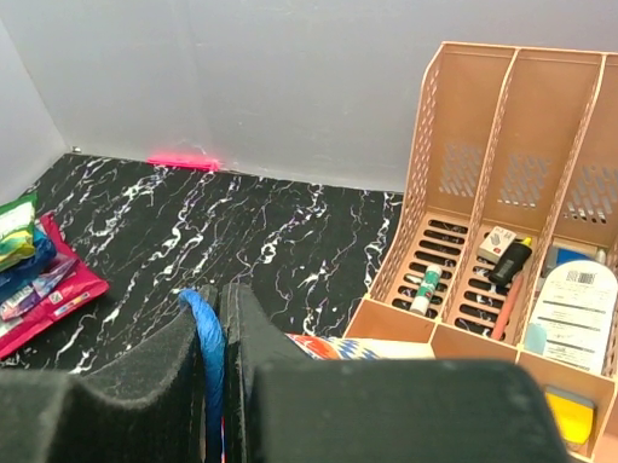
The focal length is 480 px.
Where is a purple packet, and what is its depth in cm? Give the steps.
Pixel: (38, 289)
Edges: (2, 319), (72, 258)
Span in pixels = sqrt((72 - 2)**2 + (319 - 258)**2) = 93 px
Physical span ~ 12.7 cm
Depth = focal length * physical span / span in pixels = 480 * 12.7 / 93 = 65.5 cm
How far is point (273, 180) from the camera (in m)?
0.865
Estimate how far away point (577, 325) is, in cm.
50.9
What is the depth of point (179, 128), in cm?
91.7
